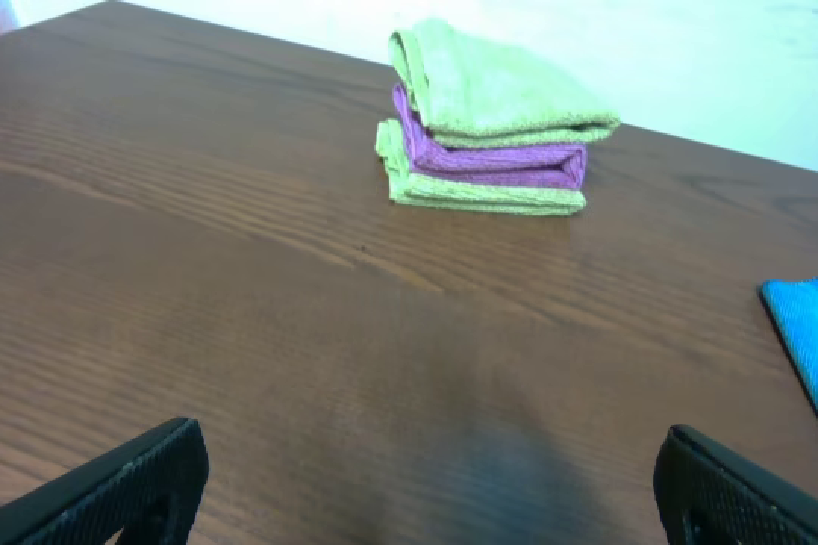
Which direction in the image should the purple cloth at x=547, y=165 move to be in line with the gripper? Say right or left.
Left.
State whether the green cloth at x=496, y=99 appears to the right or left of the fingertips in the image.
Right.
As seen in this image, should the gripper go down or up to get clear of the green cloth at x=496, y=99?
Down.
